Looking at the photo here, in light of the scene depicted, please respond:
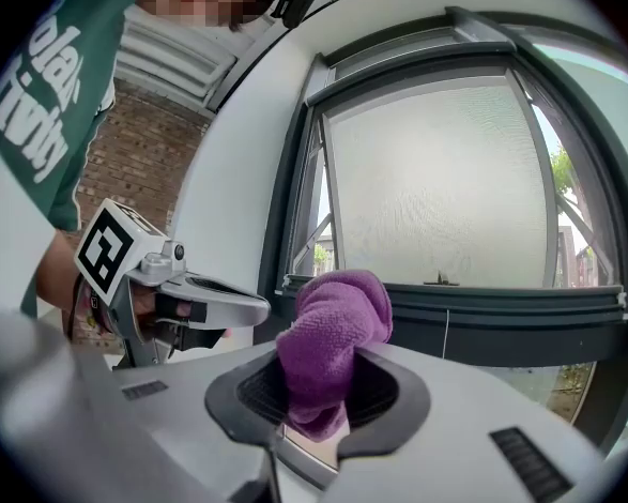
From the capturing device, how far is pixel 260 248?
1.552ft

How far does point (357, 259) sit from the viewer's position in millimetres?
614

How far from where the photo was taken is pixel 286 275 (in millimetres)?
434

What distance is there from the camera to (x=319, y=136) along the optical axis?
0.59 m

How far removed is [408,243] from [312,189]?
38.8 cm

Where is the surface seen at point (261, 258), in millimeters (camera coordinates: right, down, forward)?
(-156, 21, 471)

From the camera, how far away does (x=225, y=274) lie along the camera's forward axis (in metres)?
0.39

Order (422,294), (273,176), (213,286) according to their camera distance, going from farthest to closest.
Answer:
(273,176)
(422,294)
(213,286)

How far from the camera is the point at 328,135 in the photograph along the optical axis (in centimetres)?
61.9

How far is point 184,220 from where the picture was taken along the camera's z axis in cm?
30.7

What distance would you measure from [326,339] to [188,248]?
1.253 ft

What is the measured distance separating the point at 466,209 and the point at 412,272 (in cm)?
26.6

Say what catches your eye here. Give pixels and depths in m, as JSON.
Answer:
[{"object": "cloth", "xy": [333, 340], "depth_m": 0.071}]

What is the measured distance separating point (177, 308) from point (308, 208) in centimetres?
49.3

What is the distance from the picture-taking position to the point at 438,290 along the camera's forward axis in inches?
8.45

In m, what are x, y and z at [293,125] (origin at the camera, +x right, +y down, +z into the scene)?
(-0.083, -0.489, 0.538)

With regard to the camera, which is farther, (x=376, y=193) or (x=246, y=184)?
(x=376, y=193)
